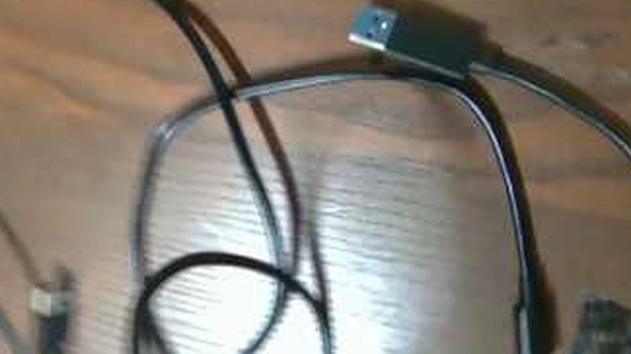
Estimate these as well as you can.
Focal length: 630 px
Operator: what depth is pixel <197, 273> at
A: 26 cm
B: 18 cm
Robot: A
Operator: How much is the distance from pixel <511, 207> to pixel <413, 133>?
A: 4 cm
B: 8 cm
C: 17 cm
Robot: A
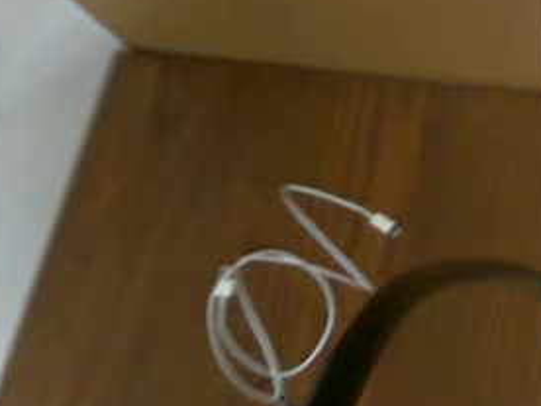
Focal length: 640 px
Operator: what depth is pixel <485, 38> at
A: 43 cm
B: 85 cm
Robot: A
Operator: How much is the distance from pixel <195, 204> to pixel <228, 75>?
A: 21 cm
B: 57 cm
C: 35 cm
D: 12 cm
Robot: D
